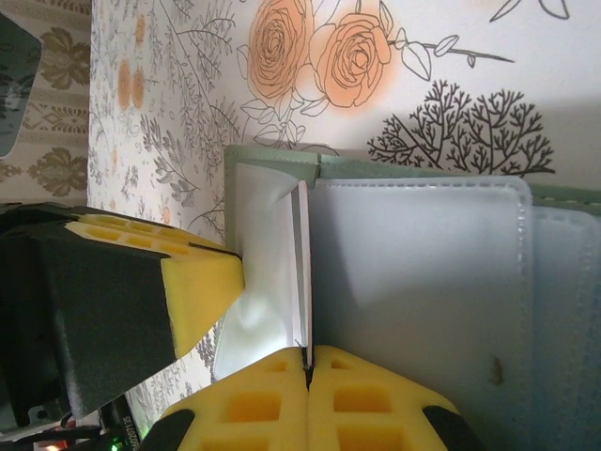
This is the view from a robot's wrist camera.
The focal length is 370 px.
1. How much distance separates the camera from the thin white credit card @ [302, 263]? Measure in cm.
10
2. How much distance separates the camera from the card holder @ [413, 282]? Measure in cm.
9
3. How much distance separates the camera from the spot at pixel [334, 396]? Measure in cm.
7
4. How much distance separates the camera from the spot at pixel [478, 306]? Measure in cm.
7
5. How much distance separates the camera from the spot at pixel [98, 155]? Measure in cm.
39
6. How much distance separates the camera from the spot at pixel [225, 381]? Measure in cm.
7
